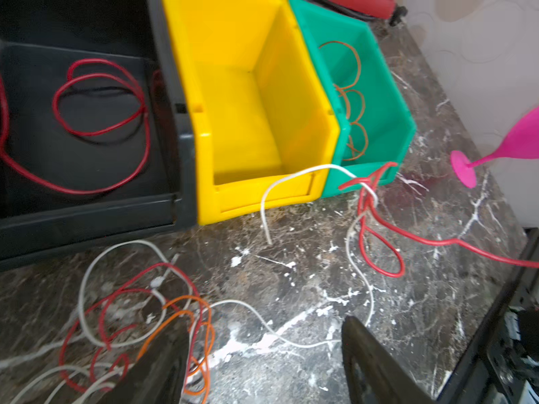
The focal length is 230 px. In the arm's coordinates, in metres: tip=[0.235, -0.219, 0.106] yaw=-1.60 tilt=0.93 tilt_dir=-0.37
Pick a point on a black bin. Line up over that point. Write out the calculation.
Black bin: pixel (12, 223)
Spot straight below the gripper: (212, 316)
Error right in the image ~ -0.114 m
Error up in the image ~ 0.044 m
Image right, in the arm's axes = (cos(yaw), sin(yaw)) = (cos(-1.60), sin(-1.60)) = (-0.029, -1.000)
Image up, in the arm's axes = (-sin(yaw), cos(yaw)) = (1.000, -0.029)
Move = error right * image right + error up * image up = -0.114 * (-0.029, -1.000) + 0.044 * (1.000, -0.029) = (0.047, 0.113) m
New position = tip + move = (0.235, -0.219) + (0.047, 0.113) = (0.282, -0.106) m
Distance to move = sqrt(0.047**2 + 0.113**2) = 0.122 m
Lined up before the move (within 0.02 m)? 0.122 >= 0.02, so no
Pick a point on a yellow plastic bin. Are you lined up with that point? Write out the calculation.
Yellow plastic bin: pixel (266, 128)
Spot straight below the gripper: (212, 316)
Error right in the image ~ 0.044 m
Error up in the image ~ 0.179 m
Image right, in the arm's axes = (cos(yaw), sin(yaw)) = (cos(-1.60), sin(-1.60)) = (-0.029, -1.000)
Image up, in the arm's axes = (-sin(yaw), cos(yaw)) = (1.000, -0.029)
Move = error right * image right + error up * image up = 0.044 * (-0.029, -1.000) + 0.179 * (1.000, -0.029) = (0.178, -0.049) m
New position = tip + move = (0.235, -0.219) + (0.178, -0.049) = (0.413, -0.268) m
Distance to move = sqrt(0.178**2 + (-0.049)**2) = 0.185 m
Lined up (within 0.02 m)? 0.185 >= 0.02, so no
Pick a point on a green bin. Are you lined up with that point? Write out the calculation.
Green bin: pixel (387, 122)
Spot straight below the gripper: (212, 316)
Error right in the image ~ 0.173 m
Error up in the image ~ 0.188 m
Image right, in the arm's axes = (cos(yaw), sin(yaw)) = (cos(-1.60), sin(-1.60)) = (-0.029, -1.000)
Image up, in the arm's axes = (-sin(yaw), cos(yaw)) = (1.000, -0.029)
Move = error right * image right + error up * image up = 0.173 * (-0.029, -1.000) + 0.188 * (1.000, -0.029) = (0.183, -0.178) m
New position = tip + move = (0.235, -0.219) + (0.183, -0.178) = (0.418, -0.397) m
Distance to move = sqrt(0.183**2 + (-0.178)**2) = 0.255 m
Lined up (within 0.02 m)? 0.255 >= 0.02, so no
